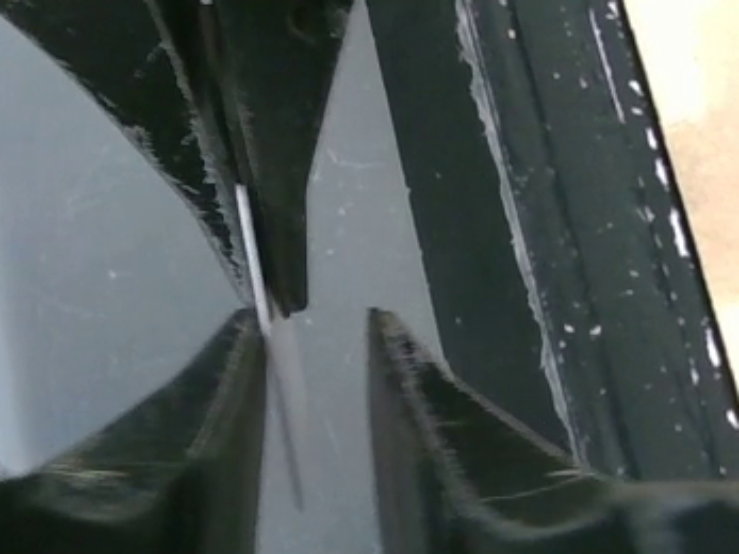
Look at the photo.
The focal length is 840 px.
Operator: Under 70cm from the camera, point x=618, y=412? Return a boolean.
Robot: true
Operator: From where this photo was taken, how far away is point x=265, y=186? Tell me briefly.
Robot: Roughly 13.1cm.
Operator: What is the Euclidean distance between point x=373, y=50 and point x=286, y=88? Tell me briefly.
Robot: Around 28.7cm.
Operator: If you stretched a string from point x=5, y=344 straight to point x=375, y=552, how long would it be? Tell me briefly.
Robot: They're about 33.8cm apart.
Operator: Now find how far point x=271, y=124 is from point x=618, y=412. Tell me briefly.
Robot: That's roughly 24.7cm.
